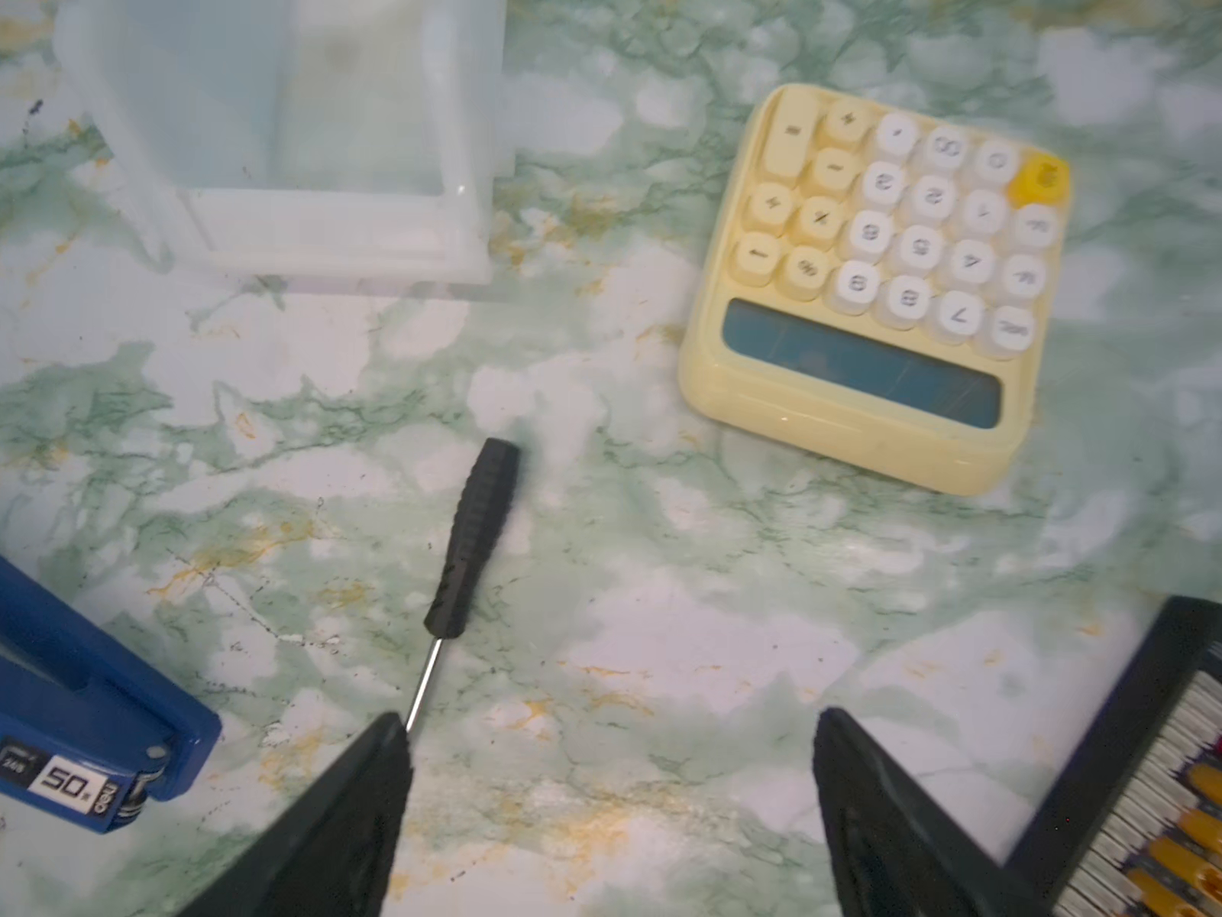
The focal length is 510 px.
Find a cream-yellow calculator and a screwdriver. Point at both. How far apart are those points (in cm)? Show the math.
Cream-yellow calculator: at (866, 332), depth ≈ 18.9 cm
Screwdriver: at (489, 488), depth ≈ 19.9 cm
Difference in the image plane ≈ 15.0 cm
Depth difference = 19.9 − 18.9 = 1.0 cm
Straight-line distance = √(difference in the image plane² + depth difference²) = √(15.0² + 1.0²) = 15.0 cm
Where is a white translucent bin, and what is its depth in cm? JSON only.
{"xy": [301, 131], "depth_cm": 23.0}
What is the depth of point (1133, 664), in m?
0.197
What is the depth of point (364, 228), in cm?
18.3
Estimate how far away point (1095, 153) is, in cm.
21.6
